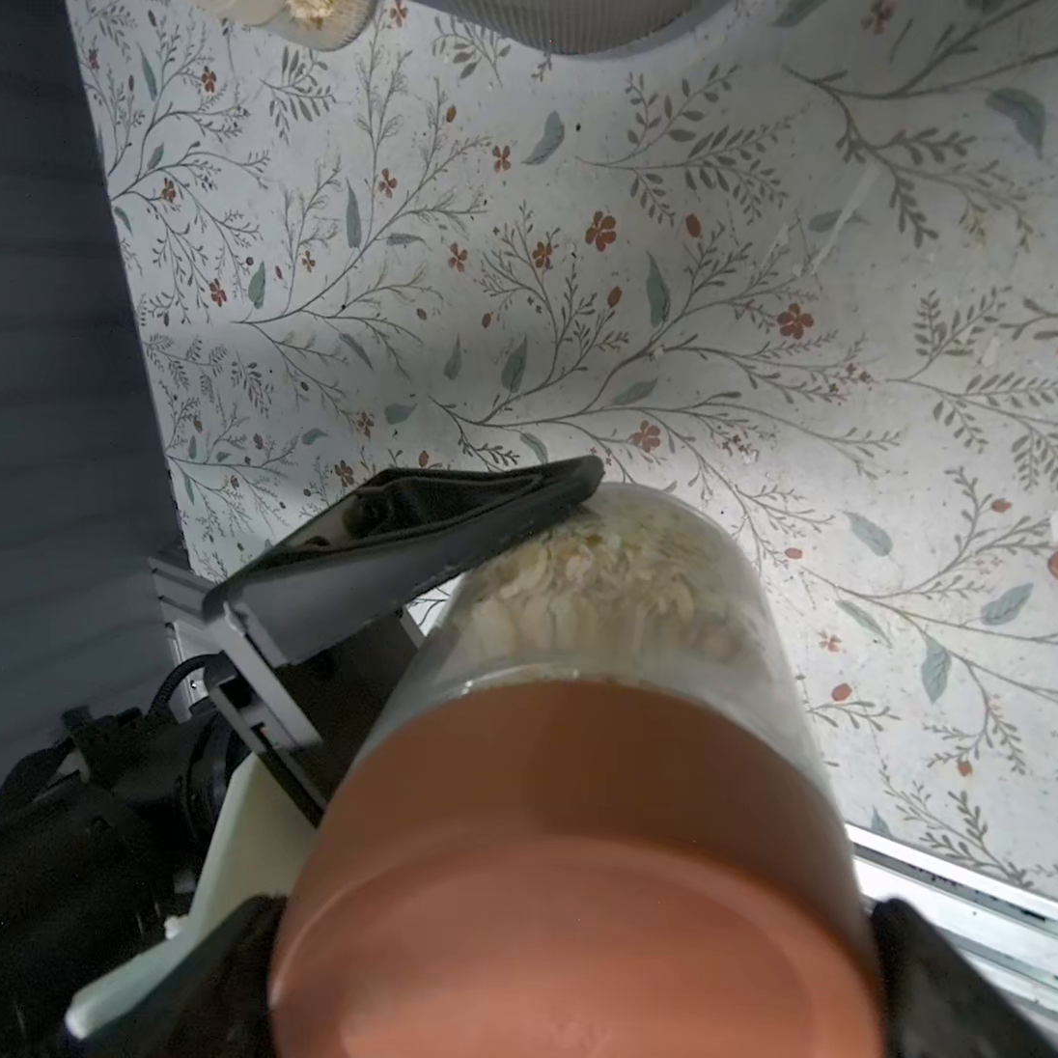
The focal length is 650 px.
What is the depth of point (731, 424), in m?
0.317
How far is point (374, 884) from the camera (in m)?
0.074
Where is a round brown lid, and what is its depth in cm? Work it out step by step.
Location: (550, 987)
Endpoints: (286, 925), (831, 925)
Apparent size = 831 - 286 = 545 px
Real size: about 6.4 cm
Depth = focal length * real size / apparent size = 650 * 6.4 / 545 = 7.6 cm
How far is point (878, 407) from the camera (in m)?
0.281
